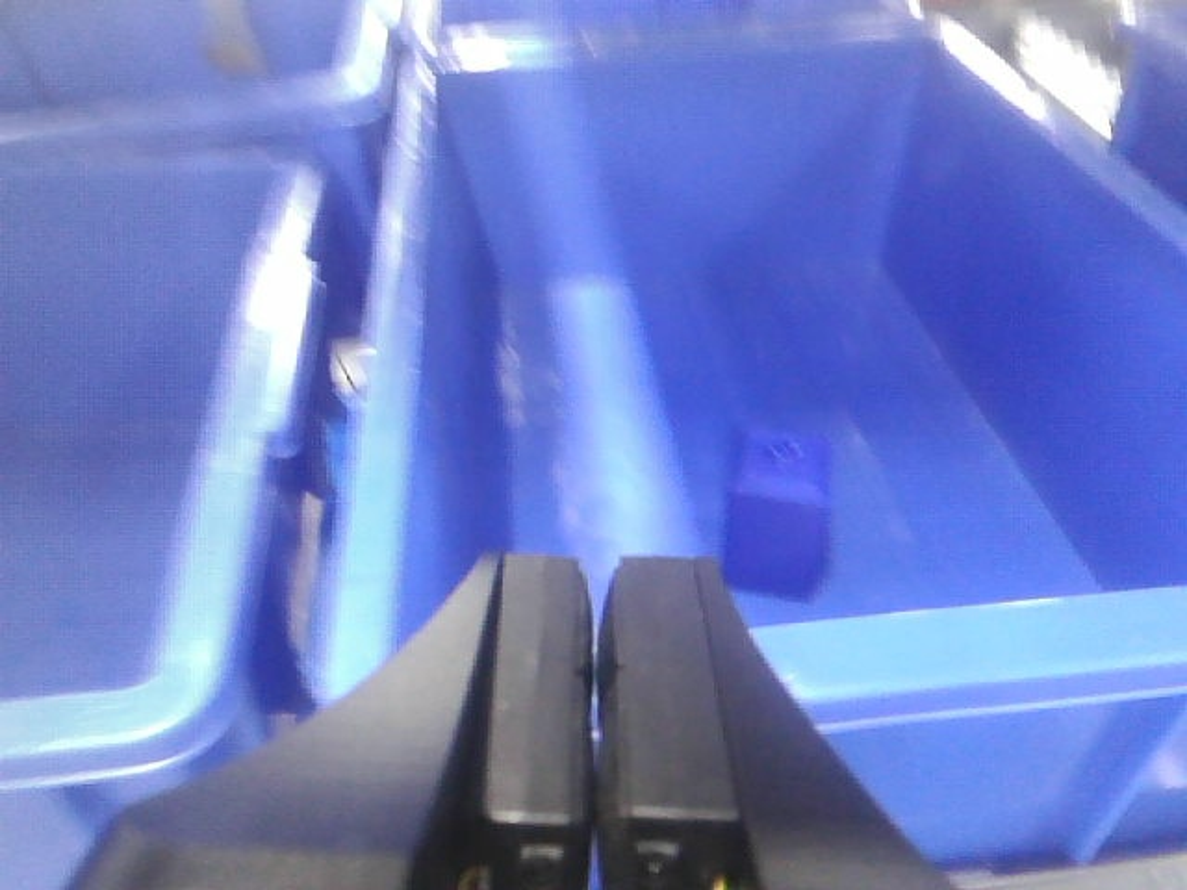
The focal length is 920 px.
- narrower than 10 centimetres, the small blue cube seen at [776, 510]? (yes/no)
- Yes
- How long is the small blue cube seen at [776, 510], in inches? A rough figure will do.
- 3 inches
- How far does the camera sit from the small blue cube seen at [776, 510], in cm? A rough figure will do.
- 41 centimetres
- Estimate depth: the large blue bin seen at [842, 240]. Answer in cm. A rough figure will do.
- 67 centimetres
